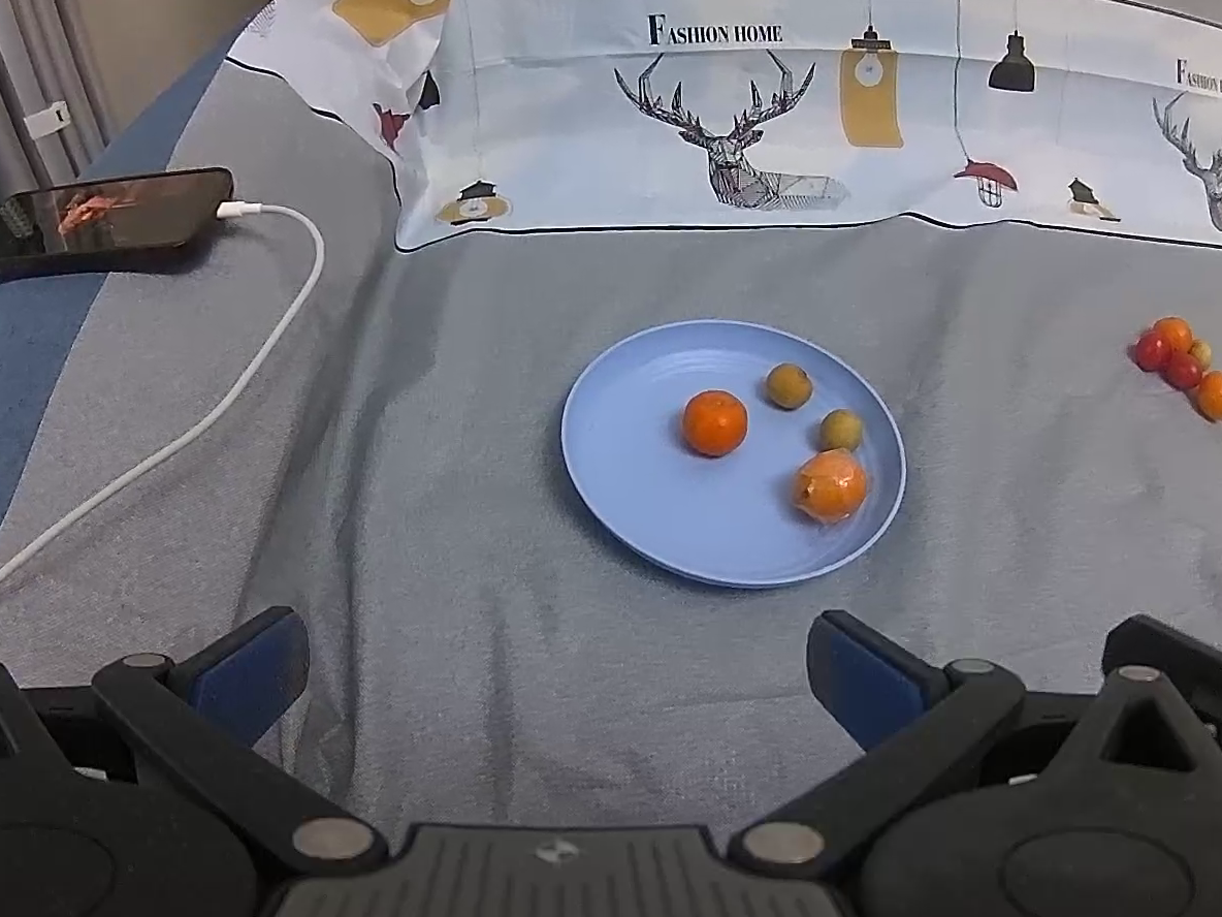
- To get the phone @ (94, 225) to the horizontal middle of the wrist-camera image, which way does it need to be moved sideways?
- Right.
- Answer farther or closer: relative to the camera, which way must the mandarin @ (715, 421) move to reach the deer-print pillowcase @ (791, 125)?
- Farther.
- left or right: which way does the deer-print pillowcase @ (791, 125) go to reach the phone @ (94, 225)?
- Left.
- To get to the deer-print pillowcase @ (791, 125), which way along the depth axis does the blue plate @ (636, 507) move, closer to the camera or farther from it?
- Farther.
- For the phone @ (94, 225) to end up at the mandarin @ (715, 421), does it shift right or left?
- Right.
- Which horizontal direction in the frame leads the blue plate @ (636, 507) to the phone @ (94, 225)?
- Left.
